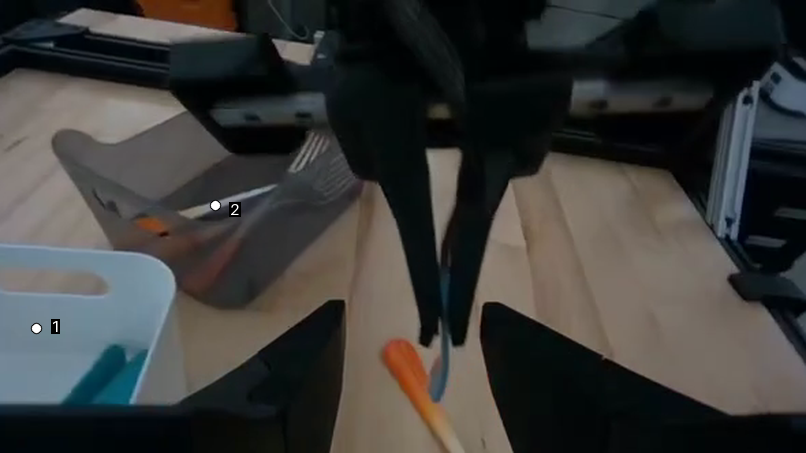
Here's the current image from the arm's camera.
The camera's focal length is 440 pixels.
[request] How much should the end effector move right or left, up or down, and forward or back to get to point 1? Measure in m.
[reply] 0.191 metres left, 0.062 metres down, 0.105 metres forward
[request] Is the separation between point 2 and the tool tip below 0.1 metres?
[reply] no
